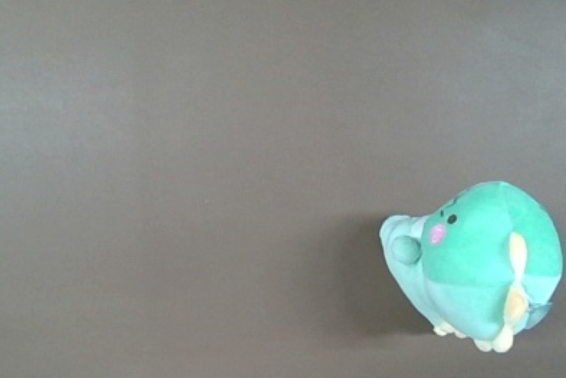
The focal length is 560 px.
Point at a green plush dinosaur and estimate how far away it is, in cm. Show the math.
Pixel: (476, 260)
Edges: (454, 199), (509, 348)
Span in the image = √((509 − 454)² + (348 − 199)²) = 159 px
Real span ≈ 12.3 cm
Depth = focal length × real span ÷ span in the image = 560 × 12.3 ÷ 159 = 43.3 cm
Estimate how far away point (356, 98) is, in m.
0.57
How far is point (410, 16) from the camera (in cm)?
56.0
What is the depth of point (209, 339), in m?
0.61
